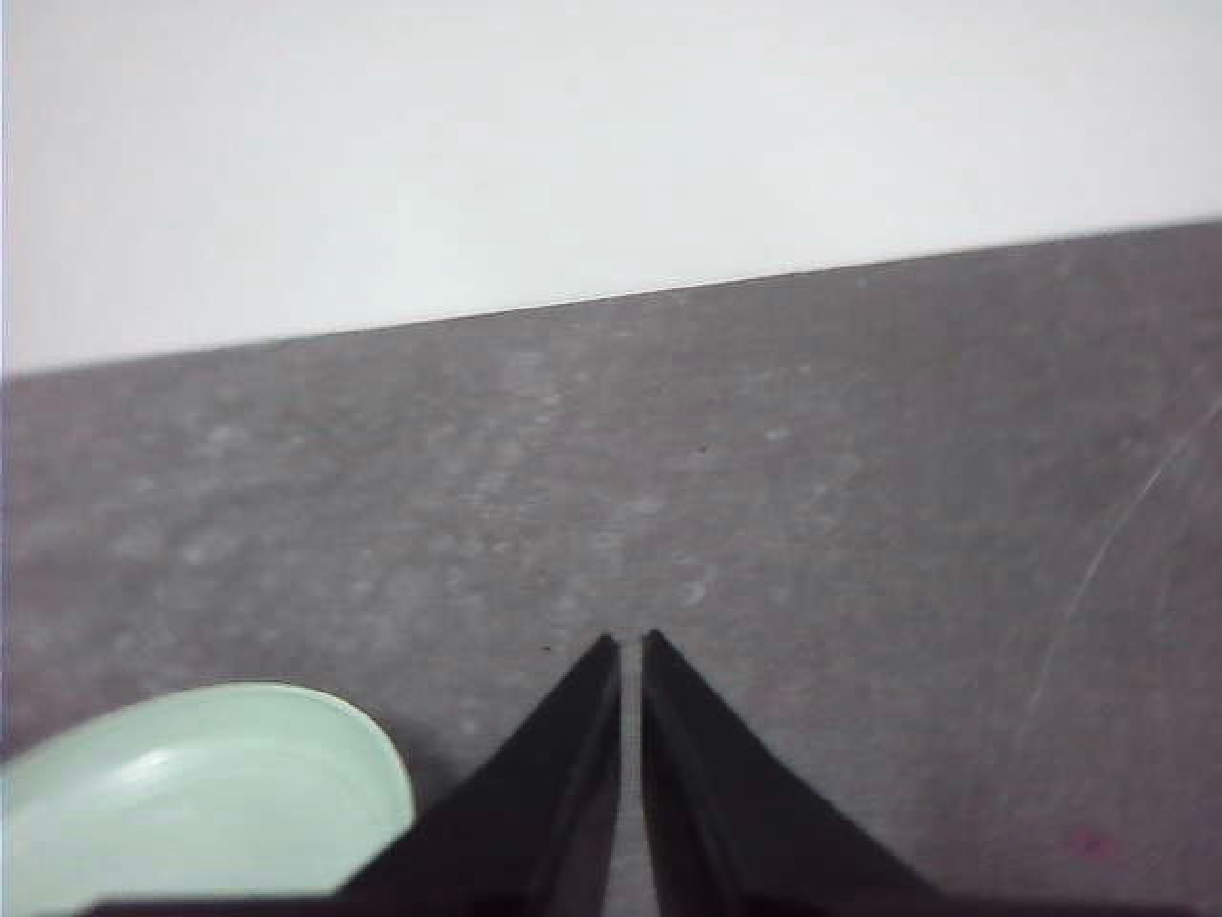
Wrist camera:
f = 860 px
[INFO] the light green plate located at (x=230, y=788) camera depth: 314 millimetres.
